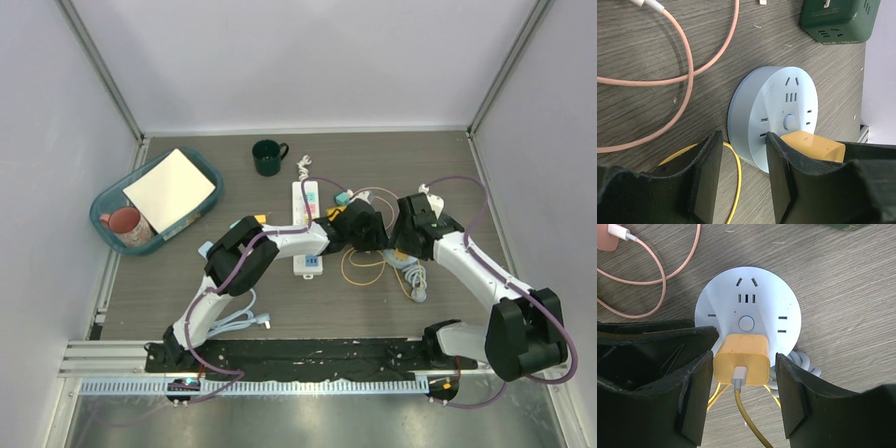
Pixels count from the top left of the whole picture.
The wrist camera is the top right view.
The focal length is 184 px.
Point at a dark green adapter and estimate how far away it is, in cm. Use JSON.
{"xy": [840, 19], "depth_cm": 16.5}
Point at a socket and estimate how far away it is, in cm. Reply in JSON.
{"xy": [777, 112], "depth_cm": 15.4}
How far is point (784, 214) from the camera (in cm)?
7.9
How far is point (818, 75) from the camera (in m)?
0.248
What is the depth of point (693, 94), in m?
0.132
